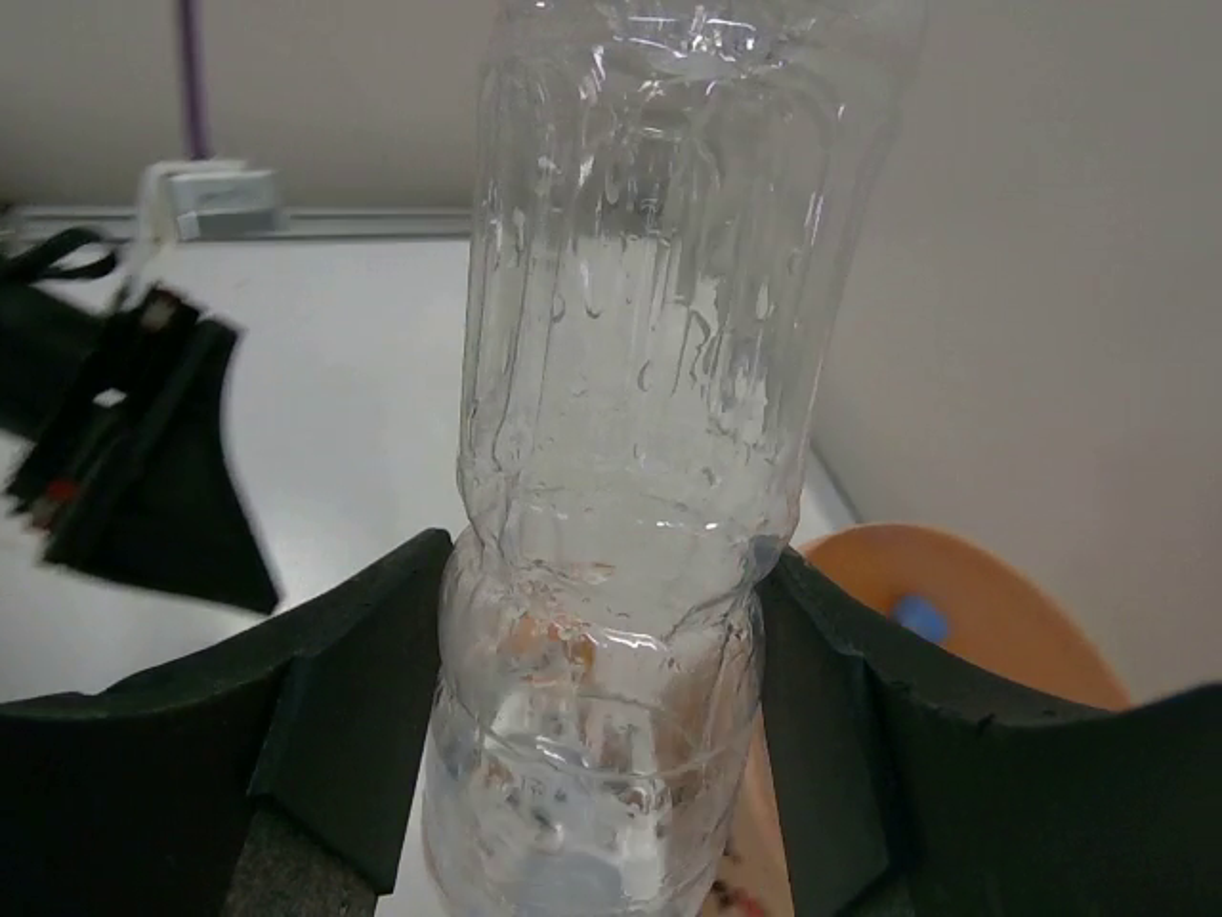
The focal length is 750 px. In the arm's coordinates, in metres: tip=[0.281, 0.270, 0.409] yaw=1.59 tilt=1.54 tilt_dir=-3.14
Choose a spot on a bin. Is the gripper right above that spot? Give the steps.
Bin: at (974, 612)
Spot straight below the gripper: (598, 549)
Error right in the image: about 0.288 m
Error up in the image: about 0.118 m, after correcting for the viewing angle (in raw pixels, the point is below the landing spot)
Image right, in the arm's axes = (cos(yaw), sin(yaw)) = (cos(1.59), sin(1.59)) = (-0.019, 1.000)
Image up, in the arm's axes = (-sin(yaw), cos(yaw)) = (-1.000, -0.019)
Move = error right * image right + error up * image up = 0.288 * (-0.019, 1.000) + 0.118 * (-1.000, -0.019) = (-0.123, 0.286) m
Target = tip + move = (0.281, 0.270) + (-0.123, 0.286) = (0.158, 0.556) m
Distance to move = sqrt((-0.123)^2 + 0.286^2) = 0.311 m
Lined up (within 0.02 m)? 0.311 >= 0.02, so no
